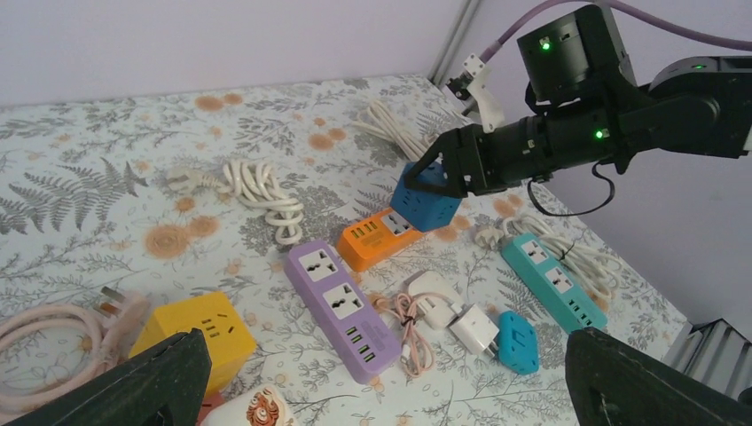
How far does the purple strip @ column 341, row 307 sit from the gripper fingertips, in m? Round it. Tell me briefly.
=> About 0.31 meters.
teleop check: sideways distance from claw to the small blue adapter @ column 518, row 341, in m? Round it. Tell me briefly.
=> Looks like 0.16 meters to the right.
Determine the axial distance between the fingertips and the small blue adapter @ column 518, row 341. I need it in m. Round it. Tell me briefly.
=> Approx. 0.27 meters.
